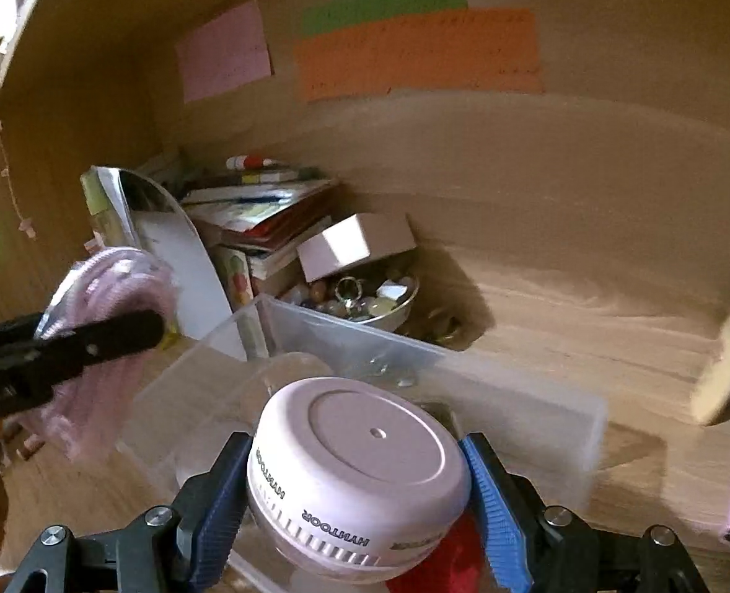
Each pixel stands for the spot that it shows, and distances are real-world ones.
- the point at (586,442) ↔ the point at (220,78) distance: 0.456 m.
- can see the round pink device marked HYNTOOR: Yep.
